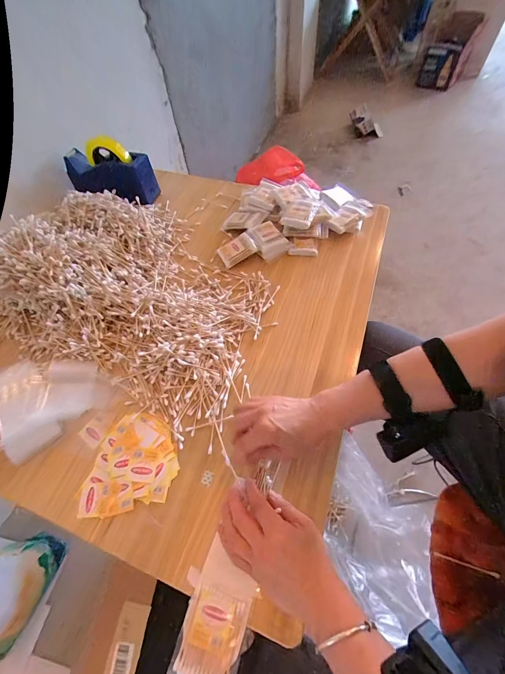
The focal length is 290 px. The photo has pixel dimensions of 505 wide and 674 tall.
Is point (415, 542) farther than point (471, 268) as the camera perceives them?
No

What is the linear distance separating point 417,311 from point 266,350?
958 millimetres

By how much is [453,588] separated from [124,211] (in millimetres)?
841

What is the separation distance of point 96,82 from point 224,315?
1154mm

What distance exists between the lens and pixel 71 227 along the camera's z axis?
0.598 m

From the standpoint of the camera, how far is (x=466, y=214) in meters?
1.345

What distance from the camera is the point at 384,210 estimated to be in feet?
2.357

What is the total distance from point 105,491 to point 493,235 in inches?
68.03

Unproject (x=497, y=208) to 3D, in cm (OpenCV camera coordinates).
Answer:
(114.0, -59.7, 135.3)

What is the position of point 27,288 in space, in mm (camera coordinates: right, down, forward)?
(-403, -86, 521)

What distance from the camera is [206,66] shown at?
1202 millimetres

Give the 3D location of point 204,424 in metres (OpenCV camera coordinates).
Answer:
(-0.073, 0.132, 0.443)

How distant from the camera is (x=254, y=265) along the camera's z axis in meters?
0.617

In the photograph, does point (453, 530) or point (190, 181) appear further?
point (190, 181)

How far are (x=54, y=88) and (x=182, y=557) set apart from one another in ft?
5.006

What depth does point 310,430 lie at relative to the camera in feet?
1.153

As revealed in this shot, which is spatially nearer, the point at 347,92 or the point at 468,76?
the point at 347,92

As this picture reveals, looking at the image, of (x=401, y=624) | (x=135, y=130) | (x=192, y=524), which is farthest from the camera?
(x=135, y=130)

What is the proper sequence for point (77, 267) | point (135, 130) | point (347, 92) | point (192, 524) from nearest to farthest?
point (192, 524)
point (77, 267)
point (135, 130)
point (347, 92)

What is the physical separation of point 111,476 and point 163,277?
36.8cm

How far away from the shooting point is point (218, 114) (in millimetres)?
1441

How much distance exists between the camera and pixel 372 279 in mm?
623

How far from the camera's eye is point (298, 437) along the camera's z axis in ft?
1.141
